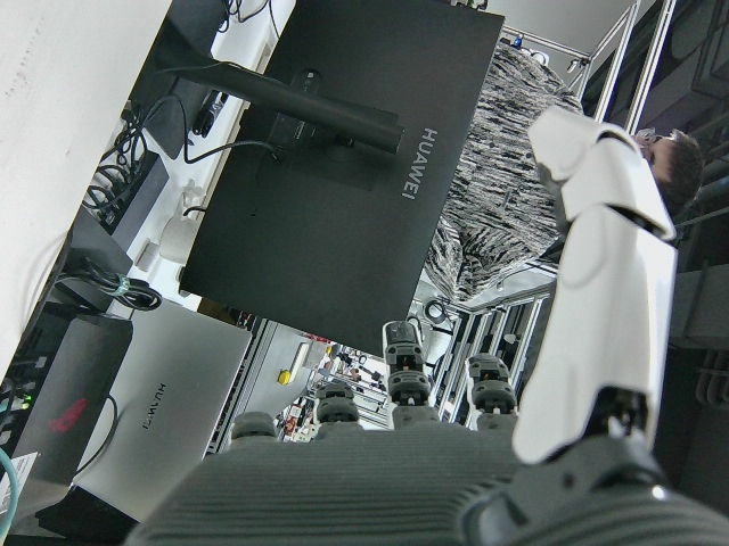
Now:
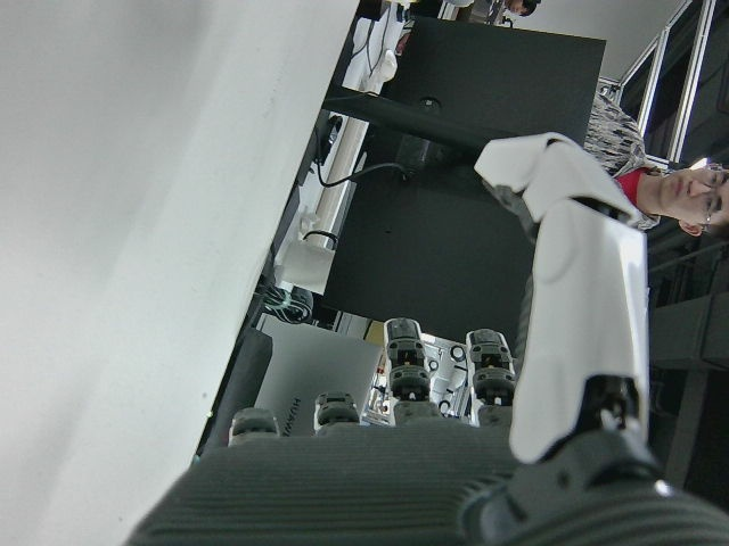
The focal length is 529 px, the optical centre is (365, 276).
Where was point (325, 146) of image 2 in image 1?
[204, 116]
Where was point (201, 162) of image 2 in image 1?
out of view
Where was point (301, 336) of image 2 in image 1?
[169, 321]
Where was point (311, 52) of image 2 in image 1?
[96, 19]
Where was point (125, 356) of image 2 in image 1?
out of view
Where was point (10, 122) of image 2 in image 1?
out of view
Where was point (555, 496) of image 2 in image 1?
on the gripper
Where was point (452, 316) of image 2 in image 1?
[311, 309]
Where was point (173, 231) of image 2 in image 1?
out of view
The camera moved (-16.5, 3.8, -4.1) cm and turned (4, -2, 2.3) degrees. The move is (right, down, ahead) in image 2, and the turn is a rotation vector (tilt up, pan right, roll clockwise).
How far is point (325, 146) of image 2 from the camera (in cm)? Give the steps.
In image 1: (204, 116)
Lens distortion: small
Without the rotation = (204, 116) rotated by (-4, 2, -2.3) degrees = (221, 163)
Shift in x = 221 - 325 = -104 px
Pixels from centre = 221 - 365 = -144 px
Depth = (focal length · move right - pixels from centre · move ahead) / shift = (529 · (-16.5) - (-144) · (-4.1)) / (-104) = (-8728.5 - 590.4) / (-104) = -9318.9 / (-104) = 89.6 cm
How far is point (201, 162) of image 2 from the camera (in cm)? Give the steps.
In image 1: out of view, so can't triangulate
Depth by eye ≈ 35.5 cm
